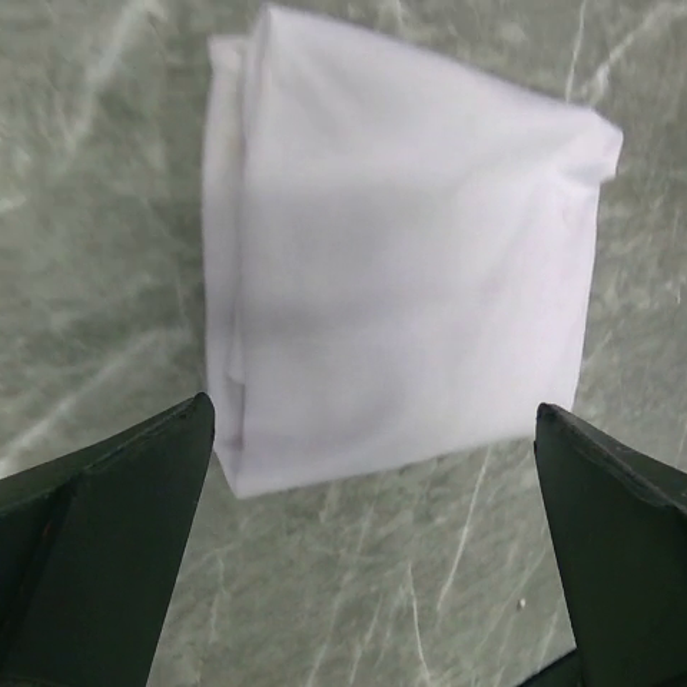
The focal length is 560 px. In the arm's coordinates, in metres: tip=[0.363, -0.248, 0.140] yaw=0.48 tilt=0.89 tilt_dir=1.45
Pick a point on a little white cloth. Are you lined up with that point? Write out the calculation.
Little white cloth: pixel (401, 199)
Where the gripper would land if lowered vertically: (229, 345)
Gap right in the image ≈ 0.073 m
Gap up in the image ≈ 0.064 m
Image right, in the arm's axes = (cos(yaw), sin(yaw)) = (cos(0.48), sin(0.48)) = (0.887, 0.462)
Image up, in the arm's axes = (-sin(yaw), cos(yaw)) = (-0.462, 0.887)
Move = gap right × image right + gap up × image up = 0.073 × (0.887, 0.462) + 0.064 × (-0.462, 0.887) = (0.035, 0.090) m
New position = tip + move = (0.363, -0.248) + (0.035, 0.090) = (0.398, -0.158) m
Distance to move = √(0.035² + 0.090²) = 0.097 m
Lined up (within 0.02 m)? 0.097 ≥ 0.02, so no
